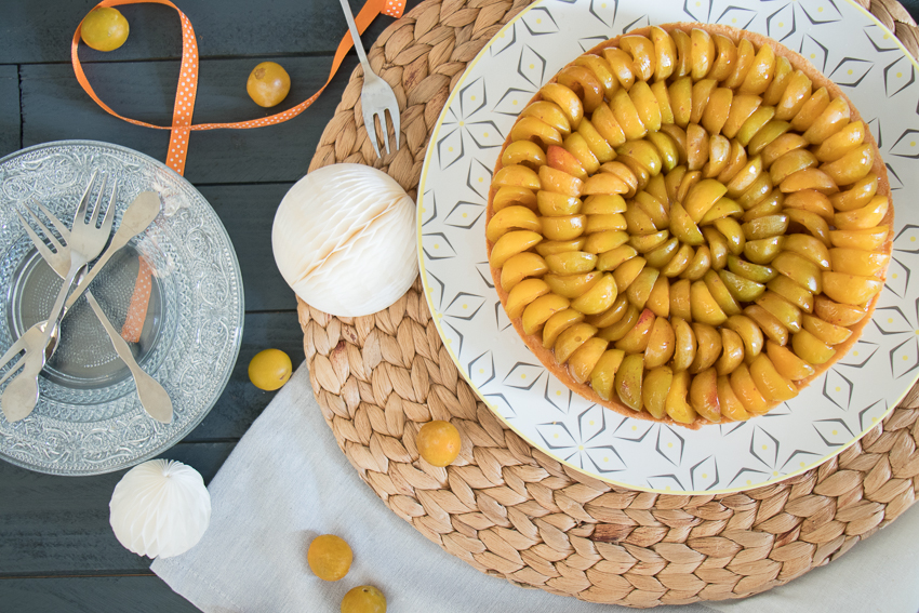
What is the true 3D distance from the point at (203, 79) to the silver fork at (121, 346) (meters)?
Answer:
0.203 m
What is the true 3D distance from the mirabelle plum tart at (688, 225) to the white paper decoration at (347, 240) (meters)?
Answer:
0.200 m
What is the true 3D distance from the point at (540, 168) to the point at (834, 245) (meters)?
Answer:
0.166 m
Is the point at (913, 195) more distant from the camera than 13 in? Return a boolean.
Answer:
True
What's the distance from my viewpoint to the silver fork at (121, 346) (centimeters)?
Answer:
52.9 cm
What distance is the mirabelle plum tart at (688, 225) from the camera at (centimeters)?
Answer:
44.4 cm
